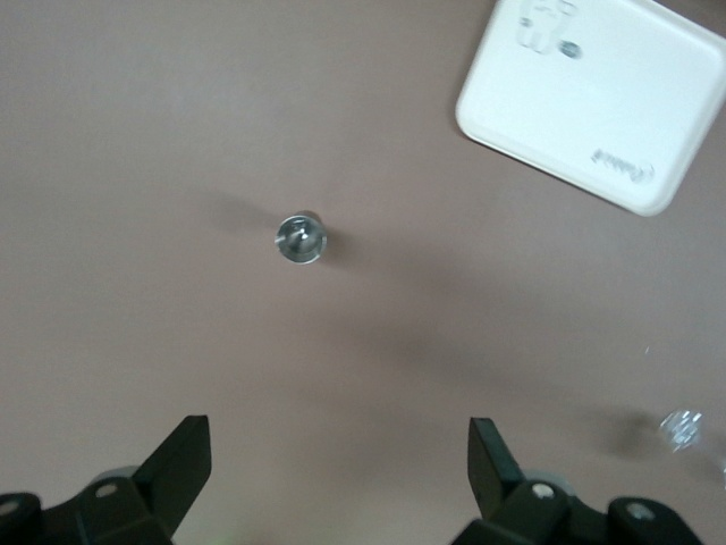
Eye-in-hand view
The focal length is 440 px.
**Question:** The jigger at <300, 237>: how wide? Tell me briefly.
**Answer:** It's about 5 centimeters across.

**Question:** Find the distance between the tray at <589, 102> and the jigger at <300, 237>. Tell me briefly.
**Answer:** Just about 40 centimeters.

**Question:** How far off is the jigger at <300, 237> from whoever took this picture? Tell me briefly.
**Answer:** Depth: 44 centimeters.

